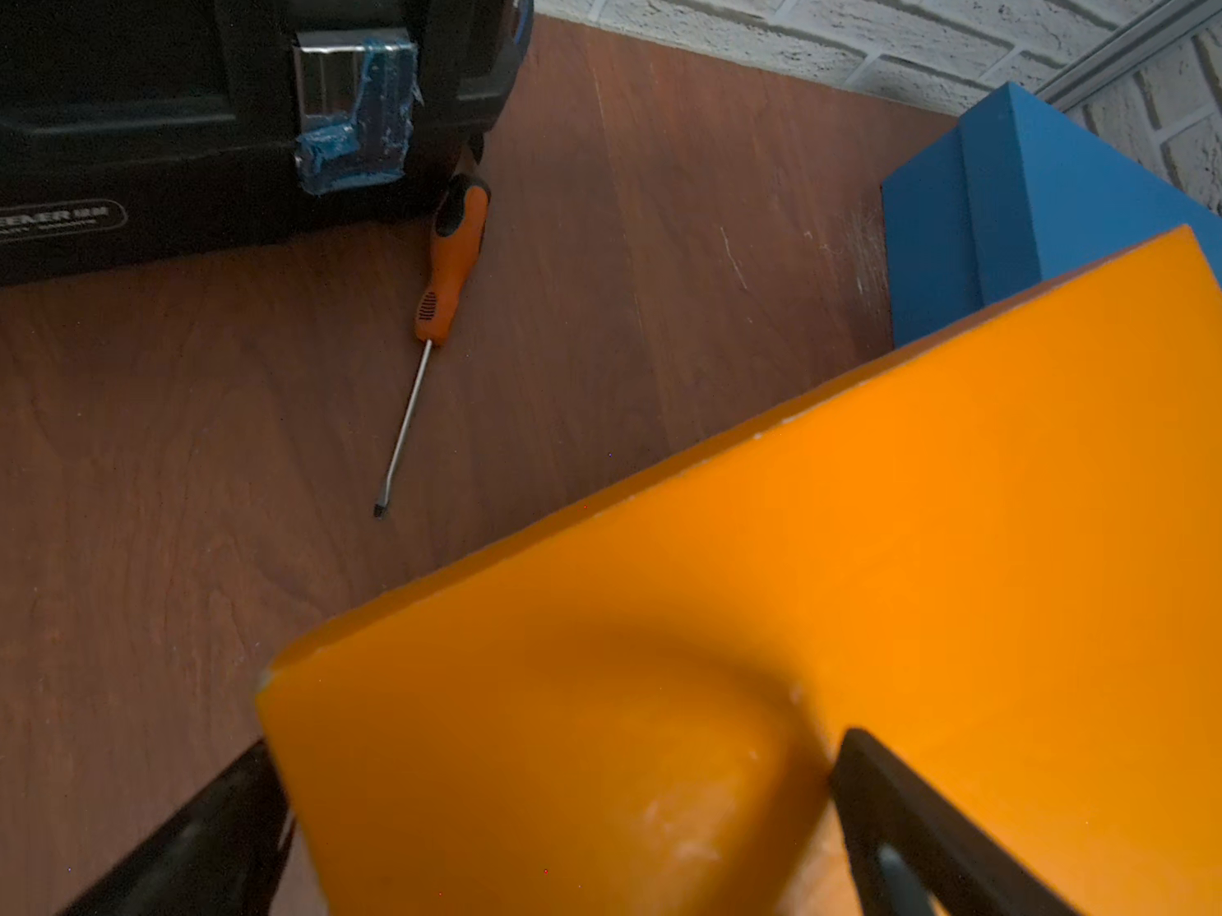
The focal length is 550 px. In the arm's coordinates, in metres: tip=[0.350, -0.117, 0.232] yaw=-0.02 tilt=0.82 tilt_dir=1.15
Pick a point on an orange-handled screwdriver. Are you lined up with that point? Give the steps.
Orange-handled screwdriver: pixel (465, 208)
Going straight down, the gripper lands at: (407, 644)
Error right in the image ≈ 0.012 m
Error up in the image ≈ 0.225 m
Image right, in the arm's axes = (cos(yaw), sin(yaw)) = (cos(-0.02), sin(-0.02)) = (1.000, -0.020)
Image up, in the arm's axes = (-sin(yaw), cos(yaw)) = (0.020, 1.000)
Move = error right × image right + error up × image up = 0.012 × (1.000, -0.020) + 0.225 × (0.020, 1.000) = (0.017, 0.225) m
Target = tip + move = (0.350, -0.117) + (0.017, 0.225) = (0.367, 0.108) m
Length of the move = √(0.017² + 0.225²) = 0.226 m
Lined up (within 0.02 m)? 0.226 ≥ 0.02, so no
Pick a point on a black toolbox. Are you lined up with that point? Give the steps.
Black toolbox: pixel (64, 102)
Going straight down, the gripper lands at: (407, 644)
Error right in the image ≈ -0.132 m
Error up in the image ≈ 0.166 m
Image right, in the arm's axes = (cos(yaw), sin(yaw)) = (cos(-0.02), sin(-0.02)) = (1.000, -0.020)
Image up, in the arm's axes = (-sin(yaw), cos(yaw)) = (0.020, 1.000)
Move = error right × image right + error up × image up = -0.132 × (1.000, -0.020) + 0.166 × (0.020, 1.000) = (-0.129, 0.169) m
Target = tip + move = (0.350, -0.117) + (-0.129, 0.169) = (0.221, 0.052) m
Length of the move = √((-0.129)² + 0.169²) = 0.213 m
Lined up (within 0.02 m)? 0.213 ≥ 0.02, so no
